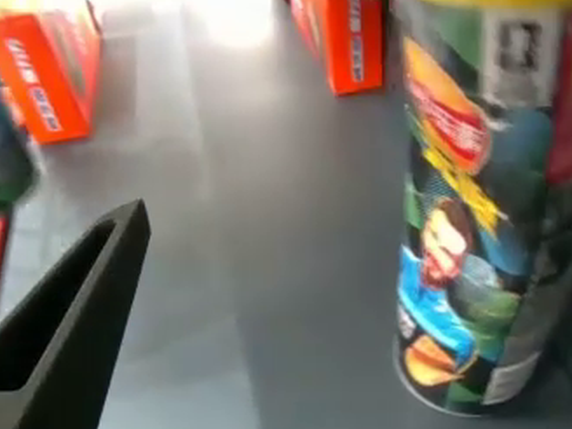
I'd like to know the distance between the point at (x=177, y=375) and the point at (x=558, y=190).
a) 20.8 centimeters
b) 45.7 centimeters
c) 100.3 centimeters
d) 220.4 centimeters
a)
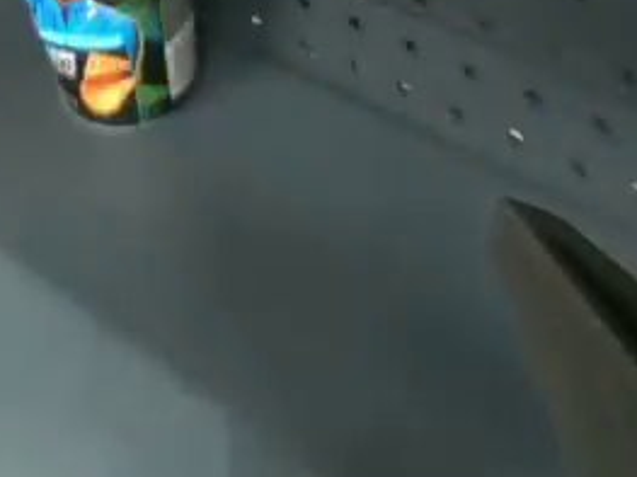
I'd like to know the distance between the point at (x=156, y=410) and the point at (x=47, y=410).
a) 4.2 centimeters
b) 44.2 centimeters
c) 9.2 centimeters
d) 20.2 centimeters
a)
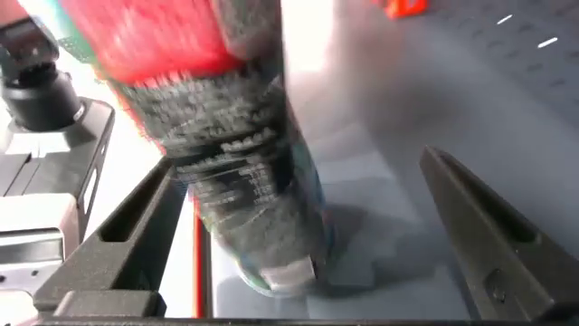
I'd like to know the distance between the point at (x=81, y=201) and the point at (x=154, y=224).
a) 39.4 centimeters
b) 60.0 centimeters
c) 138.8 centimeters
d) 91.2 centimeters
a)
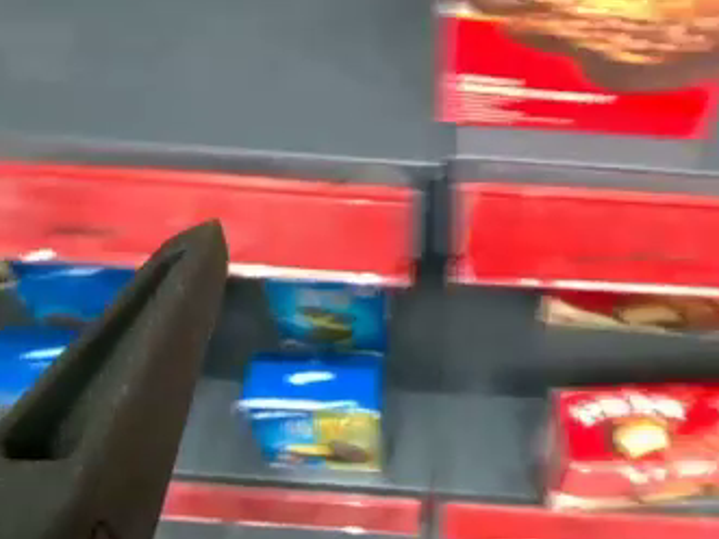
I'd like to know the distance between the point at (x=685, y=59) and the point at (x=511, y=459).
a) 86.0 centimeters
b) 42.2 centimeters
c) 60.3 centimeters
b)
